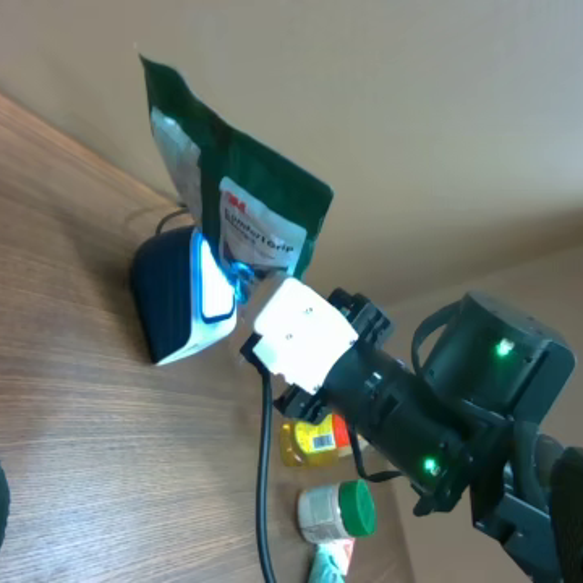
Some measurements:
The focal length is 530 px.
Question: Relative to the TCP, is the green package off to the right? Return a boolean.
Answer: False

